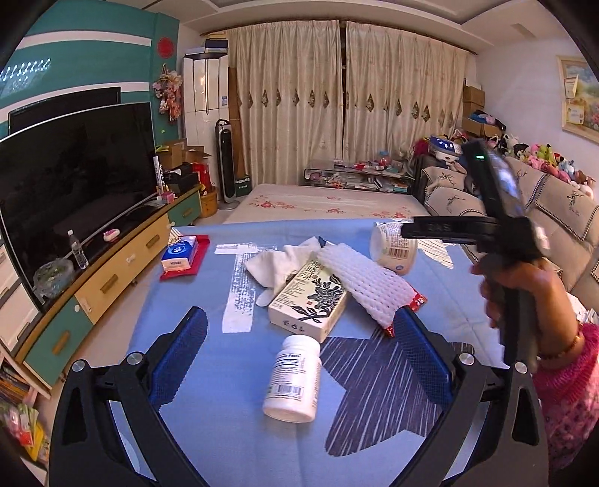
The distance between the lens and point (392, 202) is 83in.
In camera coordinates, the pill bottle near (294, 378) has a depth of 7in.
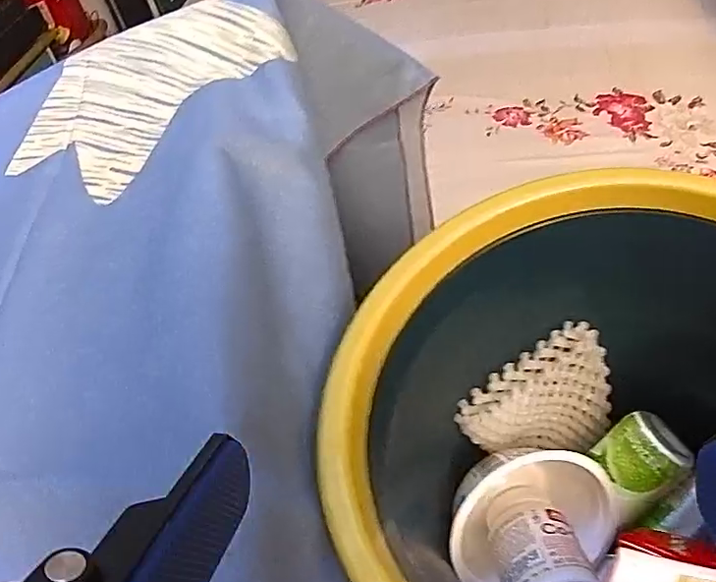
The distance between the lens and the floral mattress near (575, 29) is 49in.
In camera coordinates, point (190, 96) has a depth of 13in.
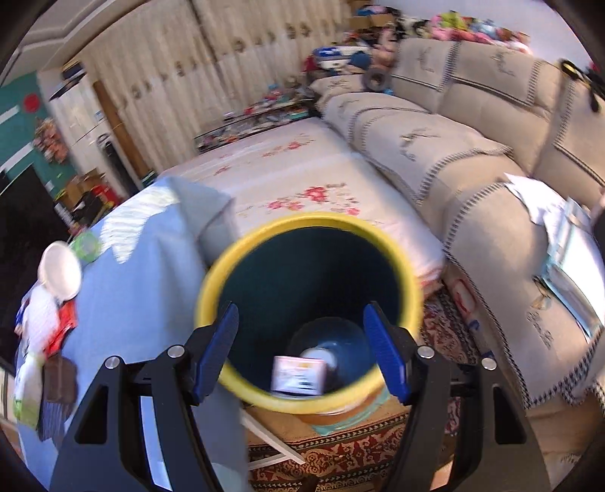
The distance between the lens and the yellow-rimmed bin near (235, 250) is 11in.
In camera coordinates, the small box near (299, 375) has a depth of 8in.
